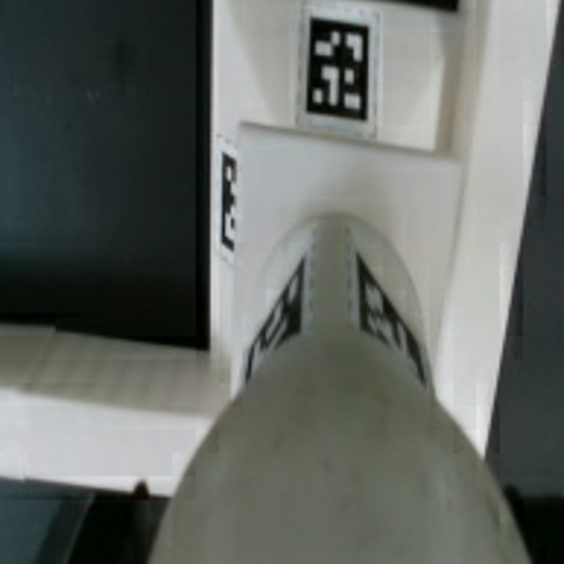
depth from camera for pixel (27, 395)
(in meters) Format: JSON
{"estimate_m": 0.176}

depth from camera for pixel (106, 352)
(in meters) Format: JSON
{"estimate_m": 0.194}

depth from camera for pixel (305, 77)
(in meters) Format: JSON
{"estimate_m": 0.153}

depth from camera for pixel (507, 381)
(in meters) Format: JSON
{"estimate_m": 0.197}

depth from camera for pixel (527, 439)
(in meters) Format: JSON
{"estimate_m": 0.203}

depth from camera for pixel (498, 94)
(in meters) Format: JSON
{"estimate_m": 0.142}

